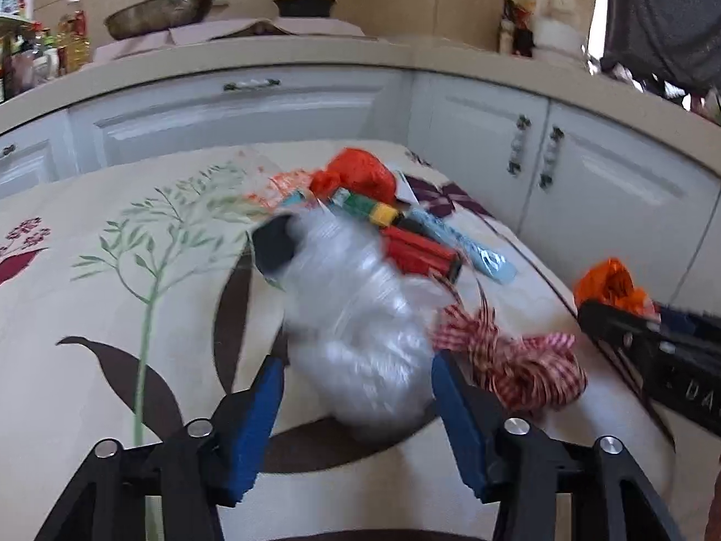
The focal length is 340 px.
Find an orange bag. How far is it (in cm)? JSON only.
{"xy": [353, 170], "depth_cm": 24.6}
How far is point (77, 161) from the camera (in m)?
0.486
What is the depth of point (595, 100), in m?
0.381
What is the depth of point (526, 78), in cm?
48.1
